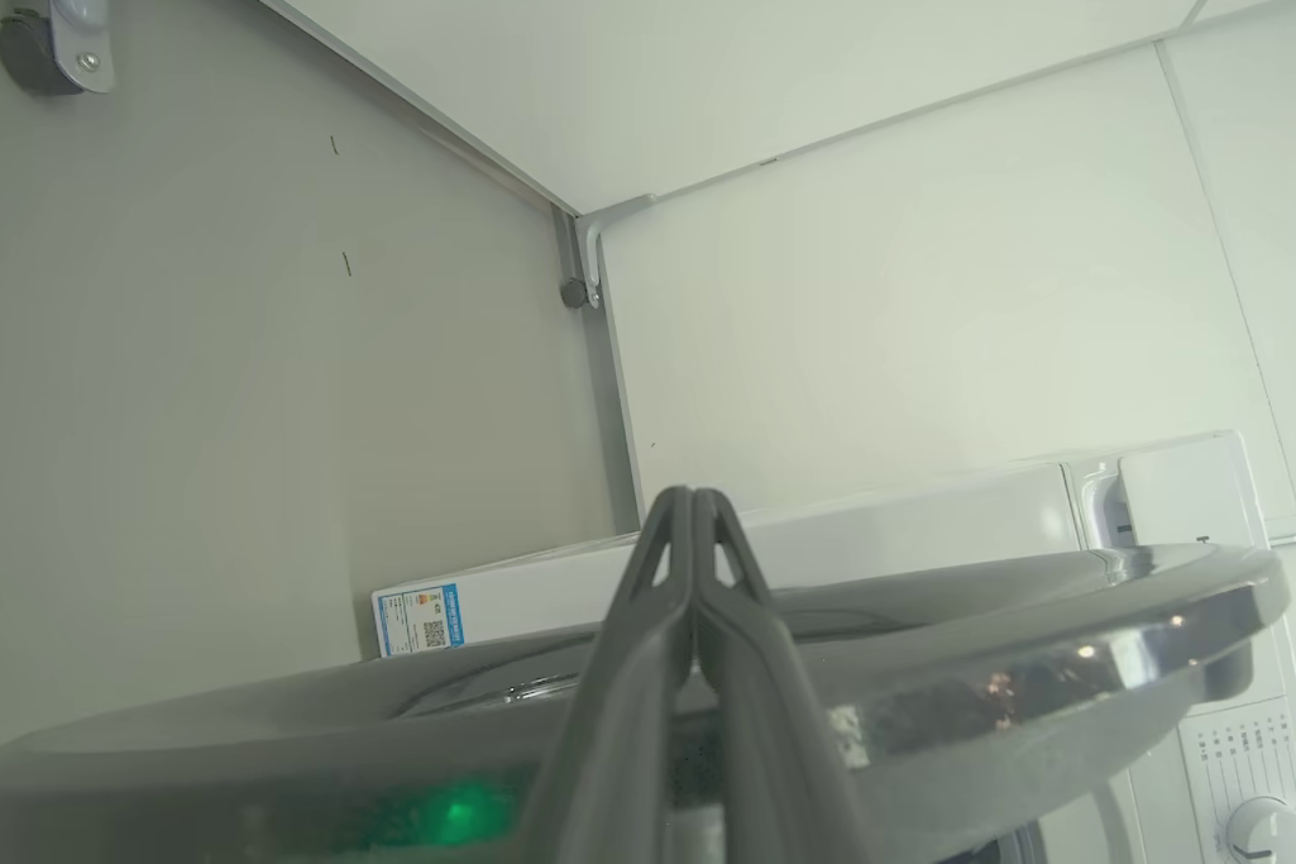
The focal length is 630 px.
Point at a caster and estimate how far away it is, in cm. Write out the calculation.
Pixel: (27, 27)
Edges: (12, 14), (52, 95)
Size in pixels = √((52 - 12)² + (95 - 14)²) = 90 px
Real size ≈ 6.2 cm
Depth = focal length · real size / size in pixels = 630 · 6.2 / 90 = 43.4 cm
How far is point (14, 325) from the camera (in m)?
0.428
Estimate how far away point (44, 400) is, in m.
0.435
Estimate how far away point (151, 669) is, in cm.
45.5
